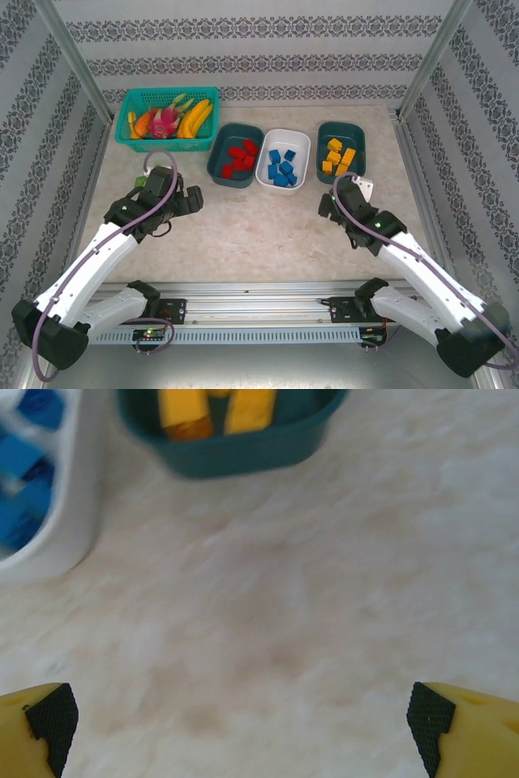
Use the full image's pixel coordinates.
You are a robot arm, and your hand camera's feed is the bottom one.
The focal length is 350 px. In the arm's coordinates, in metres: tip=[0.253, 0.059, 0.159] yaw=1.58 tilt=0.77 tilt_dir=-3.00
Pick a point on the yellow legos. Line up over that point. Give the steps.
Yellow legos: at (224, 393)
Spot straight below the gripper: (271, 688)
Gap right in the image: about -0.033 m
Gap up in the image: about 0.244 m
Image right, in the arm's axes = (cos(yaw), sin(yaw)) = (cos(1.58), sin(1.58)) = (-0.009, 1.000)
Image up, in the arm's axes = (-sin(yaw), cos(yaw)) = (-1.000, -0.009)
Move = gap right * image right + gap up * image up = -0.033 * (-0.009, 1.000) + 0.244 * (-1.000, -0.009) = (-0.244, -0.035) m
New position = tip + move = (0.253, 0.059) + (-0.244, -0.035) = (0.009, 0.024) m
Distance to move = sqrt((-0.244)^2 + (-0.035)^2) = 0.246 m
Already lined up (within 0.02 m)? 0.246 >= 0.02, so no
